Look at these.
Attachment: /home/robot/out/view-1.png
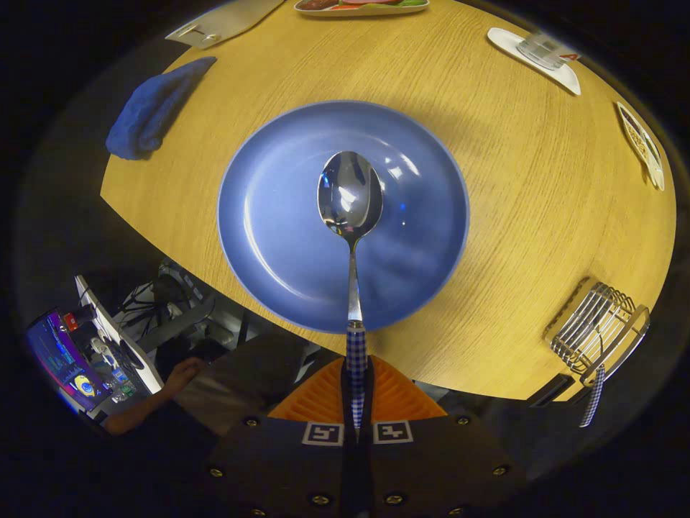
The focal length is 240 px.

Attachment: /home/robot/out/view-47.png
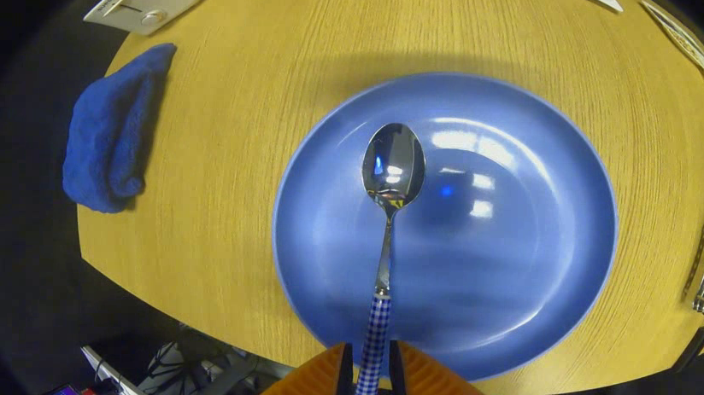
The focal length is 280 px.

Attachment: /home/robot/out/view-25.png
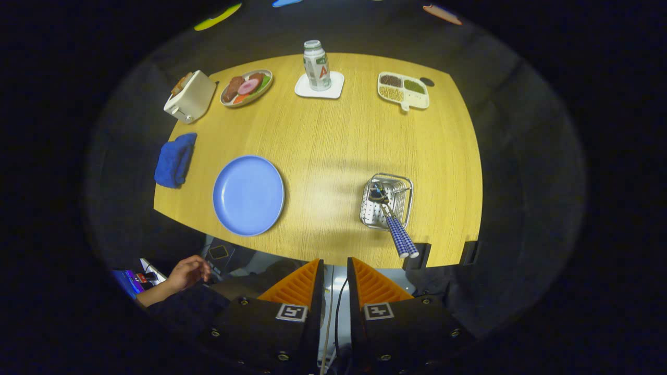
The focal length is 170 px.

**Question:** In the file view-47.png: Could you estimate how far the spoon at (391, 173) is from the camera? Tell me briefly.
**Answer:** Roughly 14.1 centimeters from the viewpoint.

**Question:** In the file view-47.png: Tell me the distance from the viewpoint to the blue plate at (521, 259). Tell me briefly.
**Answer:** Looks like 14.0 centimeters.

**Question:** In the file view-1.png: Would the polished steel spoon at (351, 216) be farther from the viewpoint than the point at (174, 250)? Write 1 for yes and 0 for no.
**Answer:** 0

